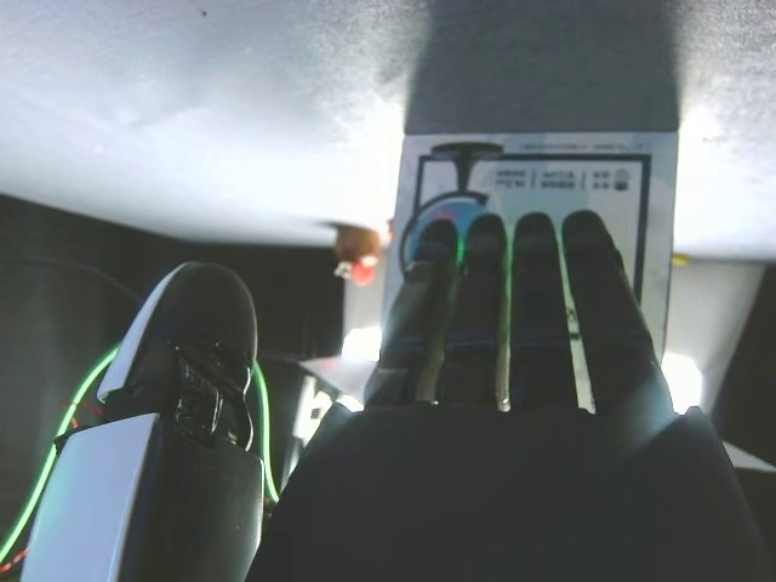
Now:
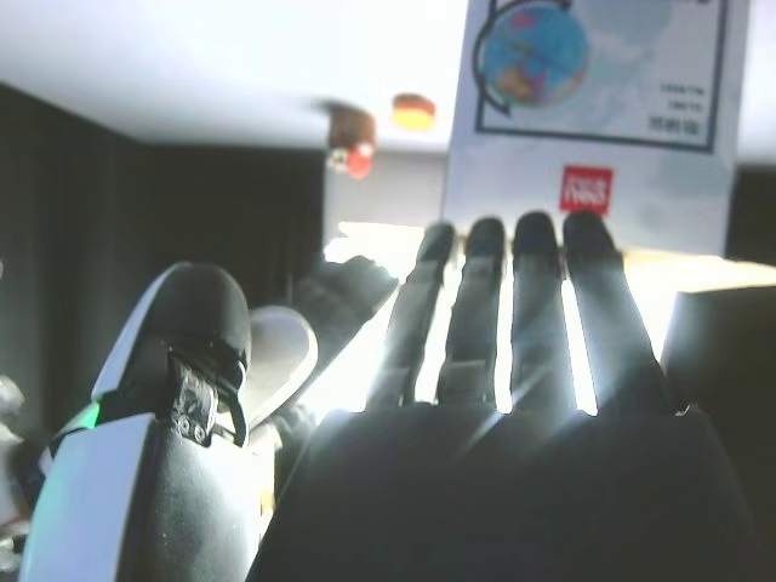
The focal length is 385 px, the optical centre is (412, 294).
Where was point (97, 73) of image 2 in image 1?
[141, 205]
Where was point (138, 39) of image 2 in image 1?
[164, 189]
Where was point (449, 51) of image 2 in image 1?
hidden
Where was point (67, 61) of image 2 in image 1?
[116, 199]
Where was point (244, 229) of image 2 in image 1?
[274, 316]
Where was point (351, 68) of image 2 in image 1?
[340, 205]
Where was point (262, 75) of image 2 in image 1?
[269, 208]
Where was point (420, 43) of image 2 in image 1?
[392, 191]
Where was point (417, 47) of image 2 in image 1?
[391, 194]
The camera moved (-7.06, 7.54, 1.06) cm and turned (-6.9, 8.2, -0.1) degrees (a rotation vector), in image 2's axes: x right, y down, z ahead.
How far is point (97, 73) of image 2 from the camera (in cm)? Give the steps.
Match in image 1: (141, 205)
Lens distortion: too large to triangulate
Estimated depth ~ 41.2 cm
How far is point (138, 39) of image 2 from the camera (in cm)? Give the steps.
Match in image 1: (164, 189)
Lens distortion: too large to triangulate
Estimated depth ~ 33.7 cm
